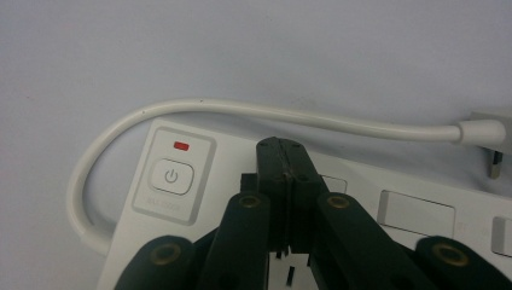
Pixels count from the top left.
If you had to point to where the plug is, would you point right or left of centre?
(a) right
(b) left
a
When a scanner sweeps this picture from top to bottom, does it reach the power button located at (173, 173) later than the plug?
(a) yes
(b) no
a
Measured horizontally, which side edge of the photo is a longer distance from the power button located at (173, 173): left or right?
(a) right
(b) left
a
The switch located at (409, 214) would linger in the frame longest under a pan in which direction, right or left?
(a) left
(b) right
b
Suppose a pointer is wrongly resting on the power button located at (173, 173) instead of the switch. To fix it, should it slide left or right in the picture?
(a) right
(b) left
a
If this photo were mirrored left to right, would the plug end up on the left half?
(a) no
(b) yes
b
